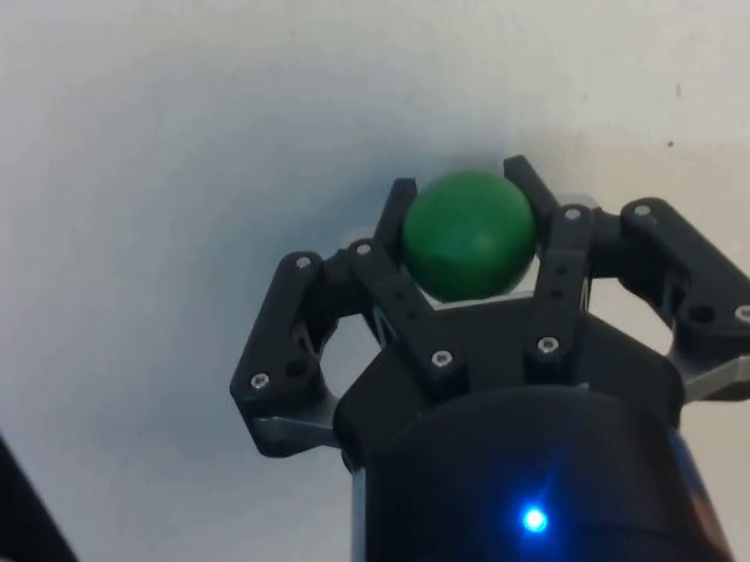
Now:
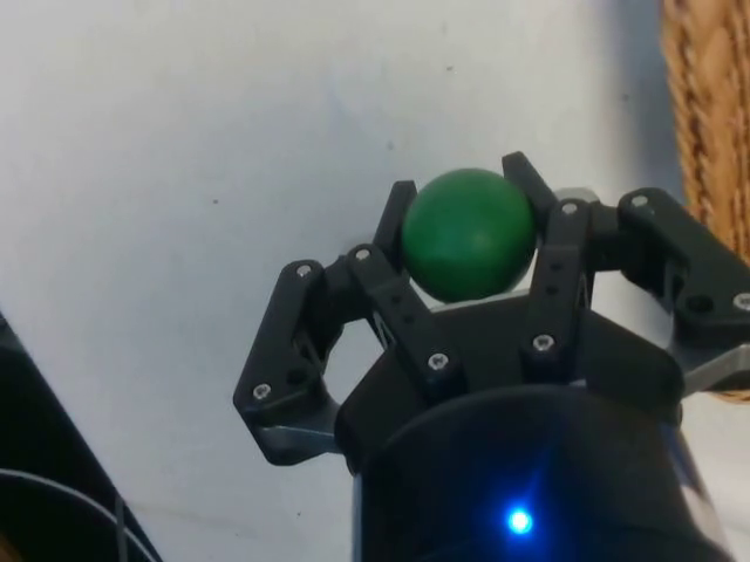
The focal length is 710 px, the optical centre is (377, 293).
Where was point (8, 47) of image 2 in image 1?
[34, 55]
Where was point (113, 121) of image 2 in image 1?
[176, 170]
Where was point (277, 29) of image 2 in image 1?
[444, 69]
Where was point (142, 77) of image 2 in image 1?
[231, 117]
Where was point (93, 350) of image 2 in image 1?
[92, 447]
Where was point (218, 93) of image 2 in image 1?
[337, 146]
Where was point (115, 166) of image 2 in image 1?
[168, 229]
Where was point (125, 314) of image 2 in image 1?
[146, 408]
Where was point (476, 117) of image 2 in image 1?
[687, 207]
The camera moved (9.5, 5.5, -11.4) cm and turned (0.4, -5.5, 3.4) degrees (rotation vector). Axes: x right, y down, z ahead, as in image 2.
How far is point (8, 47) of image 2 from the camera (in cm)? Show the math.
Match in image 1: (34, 55)
Lens distortion: small
With the camera's turn undone = (34, 55) rotated by (-0.4, 5.5, -3.4) degrees = (103, 88)
Parallax in x = 103 − 8 = 95 px
Pixels from centre = 103 − 377 = -274 px
Depth = (focal length × move right − pixels from centre × move ahead) ÷ parallax = (710 × 9.5 − (-274) × (-11.4)) ÷ 95 = (6745 − 3123.6) ÷ 95 = 3621.4 ÷ 95 = 38.1 cm
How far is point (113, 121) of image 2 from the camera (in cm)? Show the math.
Match in image 1: (176, 170)
Lens distortion: small
With the camera's turn undone = (176, 170) rotated by (-0.4, 5.5, -3.4) degrees = (241, 188)
Parallax in x = 241 − 113 = 128 px
Pixels from centre = 241 − 377 = -136 px
Depth = (focal length × move right − pixels from centre × move ahead) ÷ parallax = (710 × 9.5 − (-136) × (-11.4)) ÷ 128 = (6745 − 1550.4) ÷ 128 = 5194.6 ÷ 128 = 40.6 cm
